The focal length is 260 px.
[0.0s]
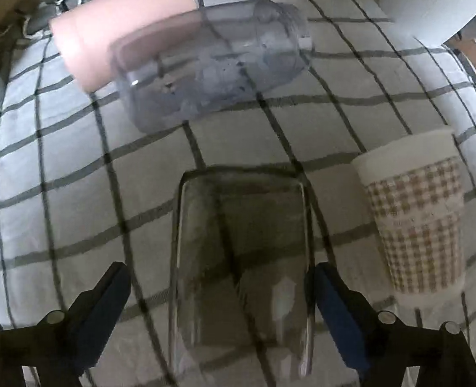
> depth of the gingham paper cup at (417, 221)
10.6 centimetres
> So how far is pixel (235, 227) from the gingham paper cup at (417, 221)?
10.4 centimetres
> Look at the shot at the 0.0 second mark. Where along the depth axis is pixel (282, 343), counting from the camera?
13.6 centimetres
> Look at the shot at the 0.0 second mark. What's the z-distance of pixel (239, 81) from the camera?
13.4 centimetres
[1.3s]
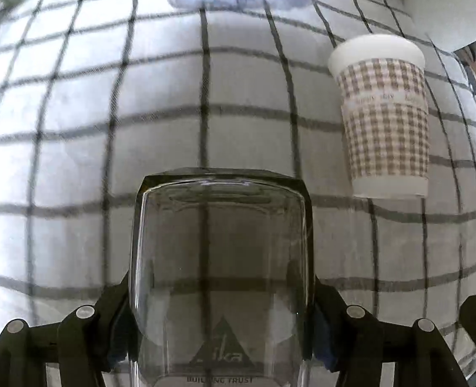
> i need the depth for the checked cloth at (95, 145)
14.5 centimetres
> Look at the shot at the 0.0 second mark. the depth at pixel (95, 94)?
17.8 centimetres
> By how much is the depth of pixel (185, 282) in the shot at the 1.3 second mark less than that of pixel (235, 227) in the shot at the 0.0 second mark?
7.6 centimetres
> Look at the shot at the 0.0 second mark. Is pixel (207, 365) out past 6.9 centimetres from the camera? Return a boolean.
true
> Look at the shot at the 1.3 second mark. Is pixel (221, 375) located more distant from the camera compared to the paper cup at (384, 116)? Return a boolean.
false
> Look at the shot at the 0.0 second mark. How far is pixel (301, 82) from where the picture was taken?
18.4 centimetres
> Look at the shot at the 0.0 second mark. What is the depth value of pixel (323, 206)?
15.8 centimetres
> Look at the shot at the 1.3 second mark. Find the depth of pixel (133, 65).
15.9 centimetres
